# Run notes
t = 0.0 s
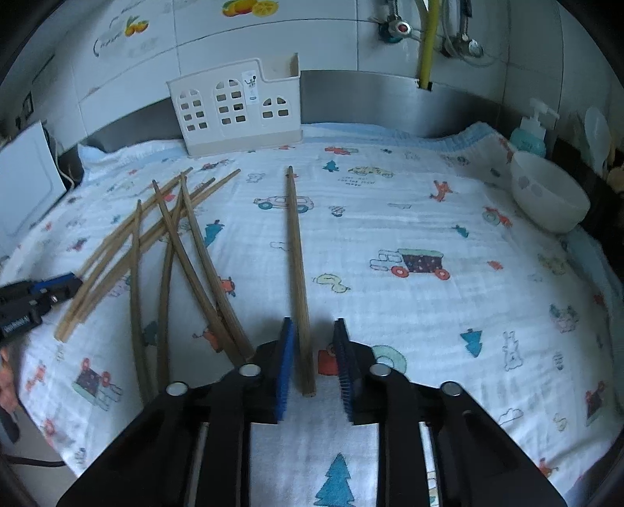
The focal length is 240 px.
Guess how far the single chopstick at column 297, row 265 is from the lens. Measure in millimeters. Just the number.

157

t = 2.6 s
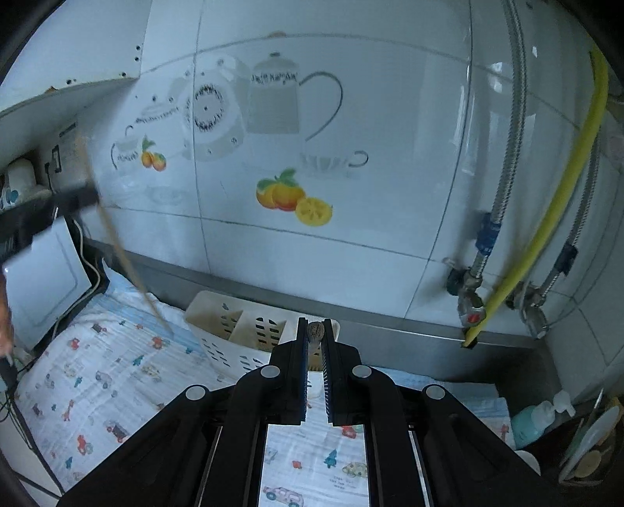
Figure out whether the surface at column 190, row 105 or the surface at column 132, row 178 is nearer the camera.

surface at column 190, row 105

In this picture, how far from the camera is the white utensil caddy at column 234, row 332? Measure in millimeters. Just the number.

326

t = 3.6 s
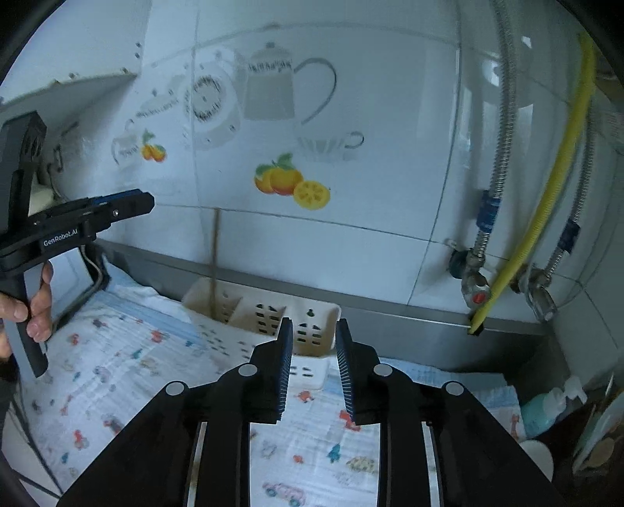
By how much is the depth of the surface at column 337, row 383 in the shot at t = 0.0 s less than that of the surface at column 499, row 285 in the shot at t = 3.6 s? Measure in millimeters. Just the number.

150

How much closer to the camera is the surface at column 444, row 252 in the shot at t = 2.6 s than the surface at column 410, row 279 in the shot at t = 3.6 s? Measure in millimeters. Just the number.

42

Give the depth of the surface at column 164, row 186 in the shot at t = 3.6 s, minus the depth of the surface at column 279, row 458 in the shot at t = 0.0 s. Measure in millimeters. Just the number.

244

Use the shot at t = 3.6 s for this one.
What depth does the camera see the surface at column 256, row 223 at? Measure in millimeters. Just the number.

325

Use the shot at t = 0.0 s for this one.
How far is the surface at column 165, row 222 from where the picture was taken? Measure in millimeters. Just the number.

196

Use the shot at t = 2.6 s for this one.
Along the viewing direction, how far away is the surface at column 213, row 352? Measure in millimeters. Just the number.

306

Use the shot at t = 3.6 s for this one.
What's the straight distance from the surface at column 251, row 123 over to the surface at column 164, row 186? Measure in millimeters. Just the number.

192

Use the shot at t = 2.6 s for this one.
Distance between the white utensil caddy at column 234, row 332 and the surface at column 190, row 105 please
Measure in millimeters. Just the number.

324

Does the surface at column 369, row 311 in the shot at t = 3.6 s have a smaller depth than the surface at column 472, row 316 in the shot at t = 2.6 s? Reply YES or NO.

NO

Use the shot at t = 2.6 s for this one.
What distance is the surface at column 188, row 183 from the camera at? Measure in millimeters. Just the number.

305

